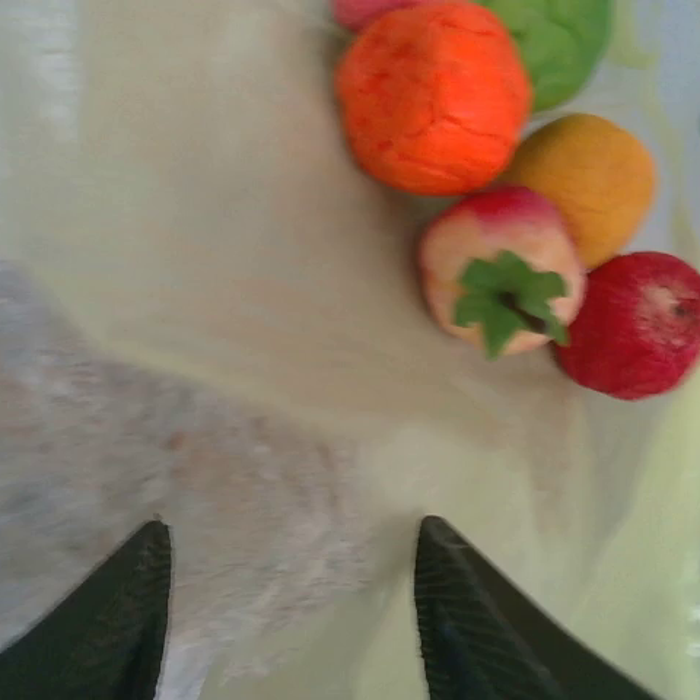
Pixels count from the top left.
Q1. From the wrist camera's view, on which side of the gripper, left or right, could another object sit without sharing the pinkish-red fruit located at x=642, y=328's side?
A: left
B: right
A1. A: left

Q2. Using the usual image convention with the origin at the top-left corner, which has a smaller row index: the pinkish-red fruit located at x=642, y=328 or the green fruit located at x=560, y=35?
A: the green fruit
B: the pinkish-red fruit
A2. A: the green fruit

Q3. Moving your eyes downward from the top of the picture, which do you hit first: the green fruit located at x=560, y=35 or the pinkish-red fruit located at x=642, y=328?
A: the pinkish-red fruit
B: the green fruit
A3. B: the green fruit

